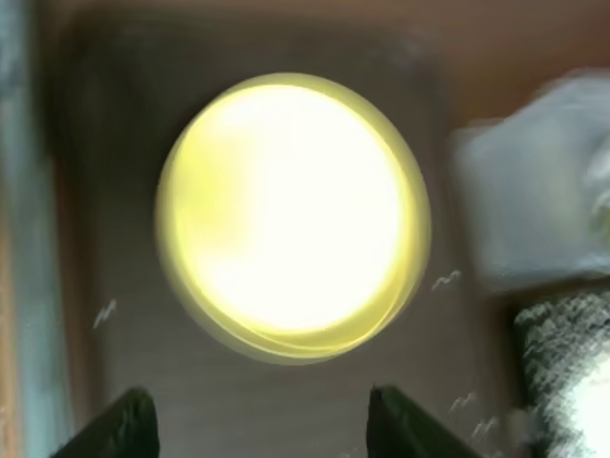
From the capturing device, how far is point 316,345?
32.1cm

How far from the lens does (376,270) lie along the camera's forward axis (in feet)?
1.190

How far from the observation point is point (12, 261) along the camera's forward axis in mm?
174

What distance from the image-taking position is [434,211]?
1.330 feet

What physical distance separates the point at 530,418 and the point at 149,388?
300 mm

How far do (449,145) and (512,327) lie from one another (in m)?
0.157

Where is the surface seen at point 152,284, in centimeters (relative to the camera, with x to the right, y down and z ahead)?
(-9.4, 3.4, 29.0)

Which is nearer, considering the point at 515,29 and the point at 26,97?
the point at 26,97

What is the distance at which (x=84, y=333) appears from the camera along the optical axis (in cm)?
26.6

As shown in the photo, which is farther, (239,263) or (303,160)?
(303,160)

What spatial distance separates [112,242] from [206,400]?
0.369ft

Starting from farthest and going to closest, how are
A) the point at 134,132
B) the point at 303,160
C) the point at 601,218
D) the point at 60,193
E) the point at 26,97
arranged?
1. the point at 601,218
2. the point at 303,160
3. the point at 134,132
4. the point at 60,193
5. the point at 26,97

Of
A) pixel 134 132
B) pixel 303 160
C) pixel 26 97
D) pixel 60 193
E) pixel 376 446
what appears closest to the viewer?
pixel 376 446

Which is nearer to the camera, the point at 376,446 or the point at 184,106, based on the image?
the point at 376,446

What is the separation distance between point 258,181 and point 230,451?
0.580 feet

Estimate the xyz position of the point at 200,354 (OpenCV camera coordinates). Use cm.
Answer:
(-6.5, 7.8, 29.4)

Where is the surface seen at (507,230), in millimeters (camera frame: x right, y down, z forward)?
(170, 2, 428)

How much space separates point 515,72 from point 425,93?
128 millimetres

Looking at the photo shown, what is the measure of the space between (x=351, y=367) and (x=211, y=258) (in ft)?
0.408

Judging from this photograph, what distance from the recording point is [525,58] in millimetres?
505

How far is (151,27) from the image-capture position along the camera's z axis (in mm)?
327

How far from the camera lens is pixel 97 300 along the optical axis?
27.3 cm

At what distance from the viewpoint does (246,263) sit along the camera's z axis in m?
0.321
